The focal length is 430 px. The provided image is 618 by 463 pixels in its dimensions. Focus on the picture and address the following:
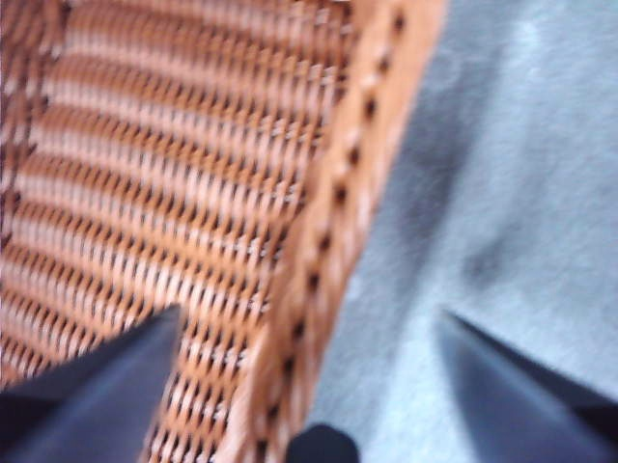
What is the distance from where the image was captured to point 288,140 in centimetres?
16.7

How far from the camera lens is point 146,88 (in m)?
0.183

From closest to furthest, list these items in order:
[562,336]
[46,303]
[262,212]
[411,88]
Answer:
1. [411,88]
2. [562,336]
3. [262,212]
4. [46,303]

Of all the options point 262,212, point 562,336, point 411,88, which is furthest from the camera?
point 262,212

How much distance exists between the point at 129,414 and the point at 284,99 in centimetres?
11.8

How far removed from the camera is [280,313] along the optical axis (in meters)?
0.117

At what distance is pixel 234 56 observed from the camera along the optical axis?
17.2 centimetres

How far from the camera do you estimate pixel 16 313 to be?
0.203m

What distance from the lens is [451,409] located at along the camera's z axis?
15.6 cm

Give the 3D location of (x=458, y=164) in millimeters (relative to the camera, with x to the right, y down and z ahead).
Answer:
(50, -23, 153)

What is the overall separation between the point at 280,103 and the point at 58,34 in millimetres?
111

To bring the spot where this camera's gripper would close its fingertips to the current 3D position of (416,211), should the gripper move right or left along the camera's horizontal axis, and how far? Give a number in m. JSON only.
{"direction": "right", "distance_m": 0.036}

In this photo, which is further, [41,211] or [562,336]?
[41,211]

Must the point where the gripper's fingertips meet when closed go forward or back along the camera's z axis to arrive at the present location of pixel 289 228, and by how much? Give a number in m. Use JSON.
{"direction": "forward", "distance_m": 0.033}

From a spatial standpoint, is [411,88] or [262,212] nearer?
[411,88]

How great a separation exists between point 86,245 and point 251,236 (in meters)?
0.078

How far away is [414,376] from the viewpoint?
160 millimetres

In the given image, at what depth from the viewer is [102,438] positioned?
86mm

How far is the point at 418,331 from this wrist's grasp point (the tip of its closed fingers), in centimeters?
4.6

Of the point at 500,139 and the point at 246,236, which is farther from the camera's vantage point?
the point at 246,236

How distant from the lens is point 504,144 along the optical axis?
148 mm

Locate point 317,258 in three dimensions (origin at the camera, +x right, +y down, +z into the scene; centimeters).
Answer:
(0.0, 0.7, 11.2)

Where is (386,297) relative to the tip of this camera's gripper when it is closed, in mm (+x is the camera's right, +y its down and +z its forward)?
(26, -1, 28)

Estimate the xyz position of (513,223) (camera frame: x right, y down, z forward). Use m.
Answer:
(0.067, -0.002, 0.148)

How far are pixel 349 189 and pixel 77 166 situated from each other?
0.142 m

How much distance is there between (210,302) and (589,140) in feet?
0.483
